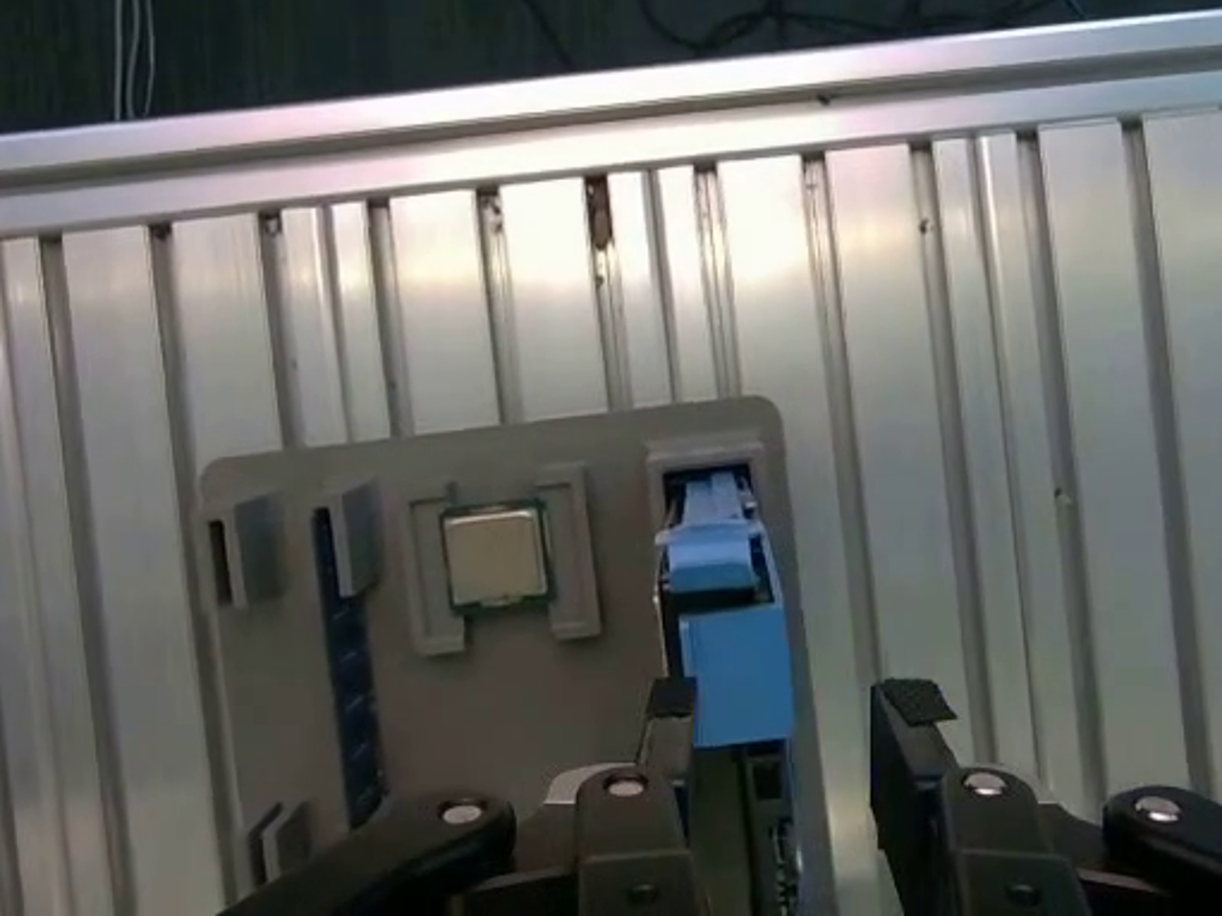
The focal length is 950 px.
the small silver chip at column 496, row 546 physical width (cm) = 3.3
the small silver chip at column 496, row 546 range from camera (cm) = 32.4
